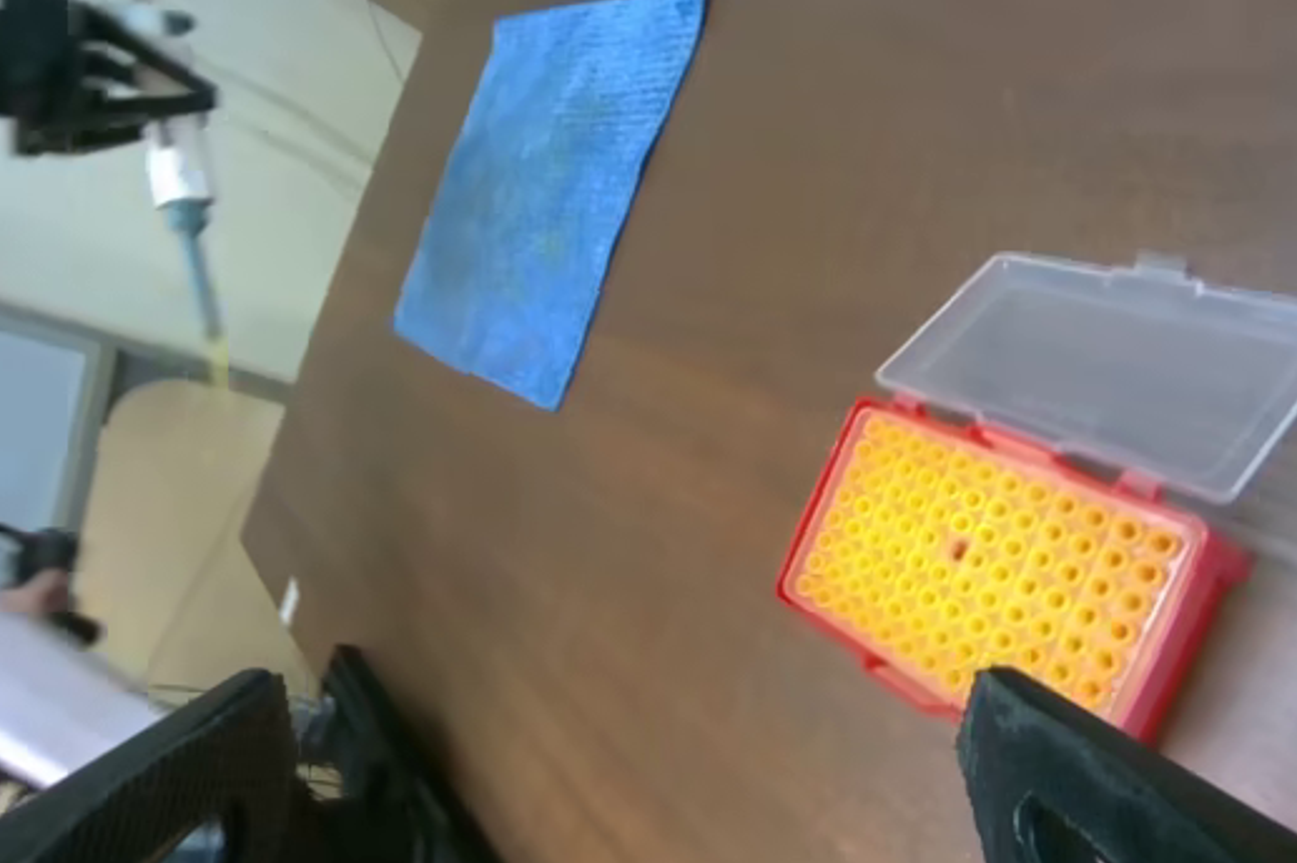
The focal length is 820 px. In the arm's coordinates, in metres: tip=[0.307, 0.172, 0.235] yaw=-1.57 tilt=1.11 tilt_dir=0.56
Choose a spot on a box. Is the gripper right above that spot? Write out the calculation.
Box: at (1007, 560)
Where the gripper would land: (1152, 726)
Offset right in the picture ≈ -0.028 m
Offset up in the picture ≈ 0.048 m
Picture right, in the arm's axes = (cos(yaw), sin(yaw)) = (cos(-1.57), sin(-1.57)) = (0.001, -1.000)
Picture up, in the arm's axes = (-sin(yaw), cos(yaw)) = (1.000, 0.001)
Move = offset right × picture right + offset up × picture up = -0.028 × (0.001, -1.000) + 0.048 × (1.000, 0.001) = (0.048, 0.028) m
Goal = tip + move = (0.307, 0.172) + (0.048, 0.028) = (0.355, 0.200) m
Length of the move = √(0.048² + 0.028²) = 0.056 m
Lined up (within 0.02 m)? 0.056 ≥ 0.02, so no
